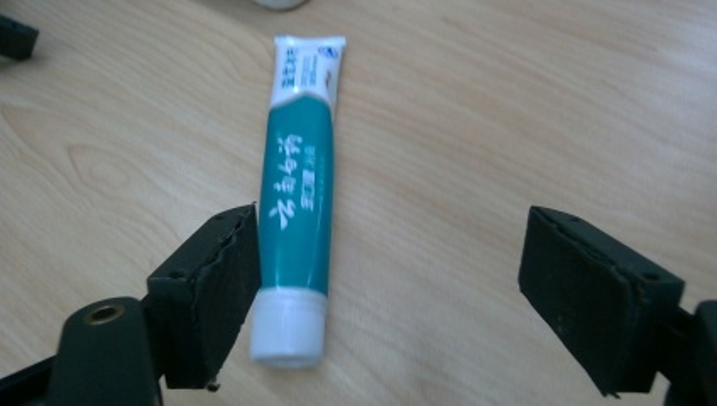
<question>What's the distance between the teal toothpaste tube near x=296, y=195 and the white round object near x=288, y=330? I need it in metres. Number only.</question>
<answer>0.057</answer>
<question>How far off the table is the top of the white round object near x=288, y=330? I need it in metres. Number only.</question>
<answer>0.025</answer>
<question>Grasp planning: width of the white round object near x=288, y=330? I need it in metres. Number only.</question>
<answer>0.026</answer>
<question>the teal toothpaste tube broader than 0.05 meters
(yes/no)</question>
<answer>No.</answer>
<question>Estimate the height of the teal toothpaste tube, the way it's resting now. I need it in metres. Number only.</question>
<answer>0.025</answer>
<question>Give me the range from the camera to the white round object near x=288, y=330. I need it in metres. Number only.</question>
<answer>0.132</answer>
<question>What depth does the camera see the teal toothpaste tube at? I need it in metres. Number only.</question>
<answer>0.161</answer>
